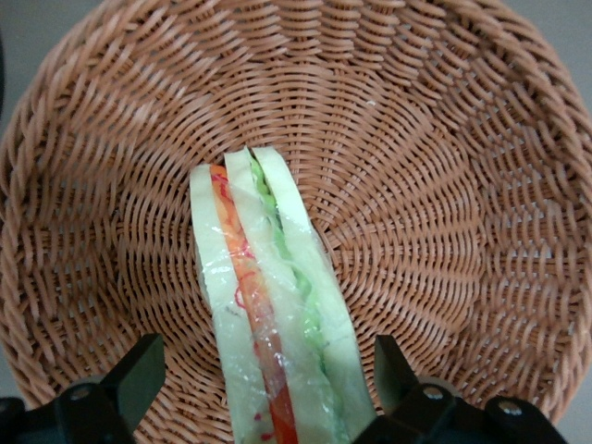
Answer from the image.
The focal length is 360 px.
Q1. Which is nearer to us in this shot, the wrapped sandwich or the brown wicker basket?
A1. wrapped sandwich

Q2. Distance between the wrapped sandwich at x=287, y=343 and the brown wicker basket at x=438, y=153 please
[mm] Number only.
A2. 139

